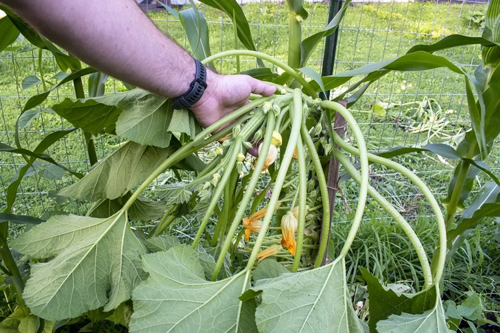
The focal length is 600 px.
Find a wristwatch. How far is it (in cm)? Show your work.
Pixel: (193, 89)
Edge pixels: (180, 109), (205, 68)
Apparent size = sqrt((205 - 180)^2 + (109 - 68)^2) = 48 px
Physical size ≈ 7.0 cm
Depth = focal length * physical size / apparent size = 600 * 7.0 / 48 = 87.5 cm
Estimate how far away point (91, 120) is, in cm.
94.2
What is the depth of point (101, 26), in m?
0.762
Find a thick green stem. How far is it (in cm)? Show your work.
Pixel: (280, 174)
Edge pixels: (249, 270), (300, 90)
Apparent size = sqrt((300 - 249)^2 + (270 - 90)^2) = 187 px
Physical size ≈ 24.2 cm
Depth = focal length * physical size / apparent size = 600 * 24.2 / 187 = 77.6 cm
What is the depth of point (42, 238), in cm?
85.6
